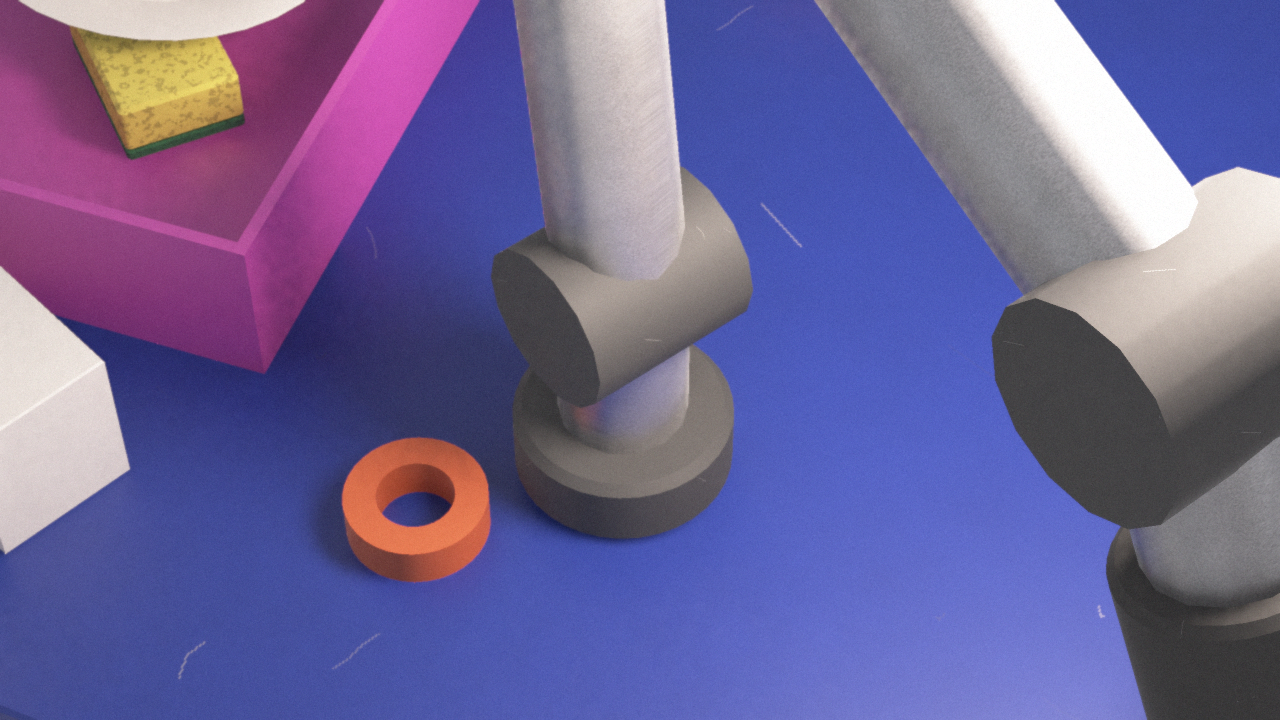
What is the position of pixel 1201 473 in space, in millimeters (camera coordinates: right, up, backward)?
(142, -29, -694)

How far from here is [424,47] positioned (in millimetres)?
1255

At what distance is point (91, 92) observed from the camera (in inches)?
50.04

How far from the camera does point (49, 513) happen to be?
1111mm

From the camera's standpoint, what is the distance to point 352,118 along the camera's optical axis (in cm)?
118.8

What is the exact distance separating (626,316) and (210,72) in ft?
1.012

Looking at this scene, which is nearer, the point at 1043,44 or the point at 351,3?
the point at 1043,44

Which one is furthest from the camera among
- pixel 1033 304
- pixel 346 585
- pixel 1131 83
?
pixel 1131 83

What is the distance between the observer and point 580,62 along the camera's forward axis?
946 millimetres

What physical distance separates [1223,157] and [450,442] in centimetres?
38.1

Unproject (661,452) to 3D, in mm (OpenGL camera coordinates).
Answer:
(9, -37, -1094)

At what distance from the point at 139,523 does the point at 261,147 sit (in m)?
0.212

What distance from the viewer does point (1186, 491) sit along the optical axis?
2.277ft

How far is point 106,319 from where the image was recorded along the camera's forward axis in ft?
3.861

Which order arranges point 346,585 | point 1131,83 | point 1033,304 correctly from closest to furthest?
point 1033,304, point 346,585, point 1131,83

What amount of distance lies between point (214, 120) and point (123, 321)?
0.395 ft

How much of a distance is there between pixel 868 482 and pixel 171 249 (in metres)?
0.301

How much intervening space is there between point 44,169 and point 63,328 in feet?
0.562

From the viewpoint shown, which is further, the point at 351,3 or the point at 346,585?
the point at 351,3

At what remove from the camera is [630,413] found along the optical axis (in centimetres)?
107.4

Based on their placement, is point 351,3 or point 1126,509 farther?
point 351,3

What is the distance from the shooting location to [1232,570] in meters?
0.736

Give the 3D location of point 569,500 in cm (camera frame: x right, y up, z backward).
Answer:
(-2.8, -5.6, -109.5)
